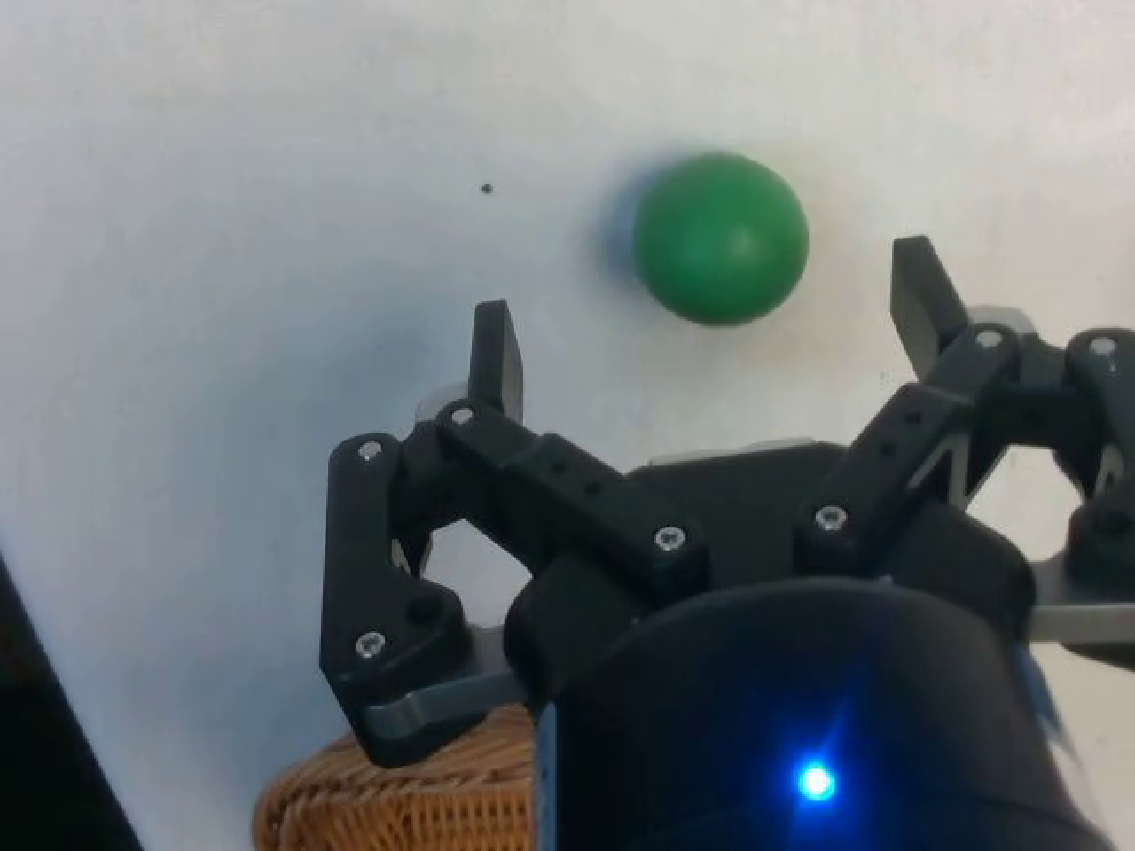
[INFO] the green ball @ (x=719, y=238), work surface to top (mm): 40
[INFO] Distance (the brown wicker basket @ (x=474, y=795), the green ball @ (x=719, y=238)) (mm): 242
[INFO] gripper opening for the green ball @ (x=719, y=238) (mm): 41
